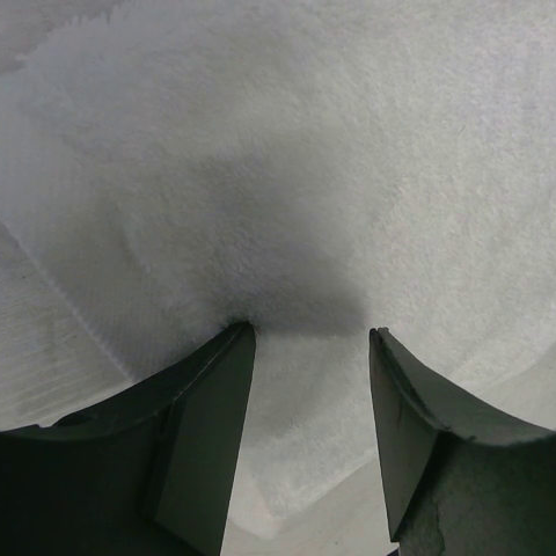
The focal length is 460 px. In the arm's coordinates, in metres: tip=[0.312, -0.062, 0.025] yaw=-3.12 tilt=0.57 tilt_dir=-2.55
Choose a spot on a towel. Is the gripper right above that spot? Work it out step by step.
Towel: at (440, 173)
Going straight down, the gripper lands at: (300, 323)
Offset right in the image: about 0.053 m
Offset up in the image: about 0.044 m
Image right, in the arm's axes = (cos(yaw), sin(yaw)) = (cos(-3.12), sin(-3.12)) = (-1.000, -0.022)
Image up, in the arm's axes = (-sin(yaw), cos(yaw)) = (0.022, -1.000)
Move = offset right * image right + offset up * image up = 0.053 * (-1.000, -0.022) + 0.044 * (0.022, -1.000) = (-0.052, -0.045) m
Target = tip + move = (0.312, -0.062) + (-0.052, -0.045) = (0.260, -0.107) m
Length of the move = sqrt((-0.052)^2 + (-0.045)^2) = 0.069 m
Lined up (within 0.02 m)? 0.069 >= 0.02, so no
